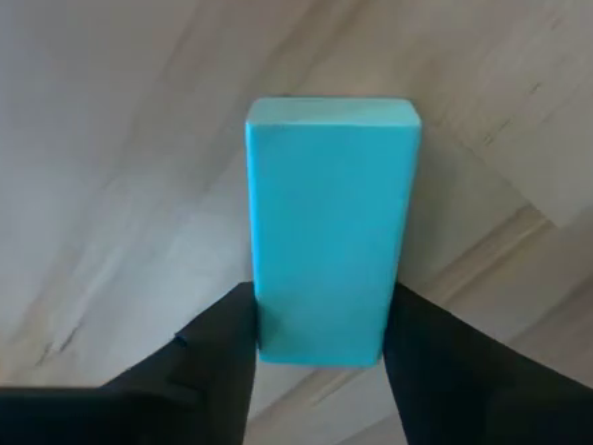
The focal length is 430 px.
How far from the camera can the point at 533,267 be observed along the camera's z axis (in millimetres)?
108

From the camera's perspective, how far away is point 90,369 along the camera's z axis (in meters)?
0.144

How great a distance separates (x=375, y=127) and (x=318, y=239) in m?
0.024

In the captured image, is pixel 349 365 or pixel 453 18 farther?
pixel 349 365

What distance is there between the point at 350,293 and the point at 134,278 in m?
0.064

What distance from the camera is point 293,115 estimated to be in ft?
0.251

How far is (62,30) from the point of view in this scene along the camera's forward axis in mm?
84

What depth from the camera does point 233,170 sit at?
99 mm

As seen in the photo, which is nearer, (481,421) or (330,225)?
(481,421)

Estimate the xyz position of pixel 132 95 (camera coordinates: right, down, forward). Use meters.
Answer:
(-0.035, -0.027, 0.091)

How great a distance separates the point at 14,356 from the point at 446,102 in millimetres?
154

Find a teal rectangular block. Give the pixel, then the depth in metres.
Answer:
(330, 226), 0.084 metres

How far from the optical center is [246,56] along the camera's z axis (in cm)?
8.5

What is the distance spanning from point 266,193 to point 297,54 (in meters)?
0.028

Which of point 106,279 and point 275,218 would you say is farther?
point 106,279

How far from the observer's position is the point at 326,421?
0.496 ft

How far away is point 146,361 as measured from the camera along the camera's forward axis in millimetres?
65

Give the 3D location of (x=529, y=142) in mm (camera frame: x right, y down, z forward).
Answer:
(48, -16, 90)
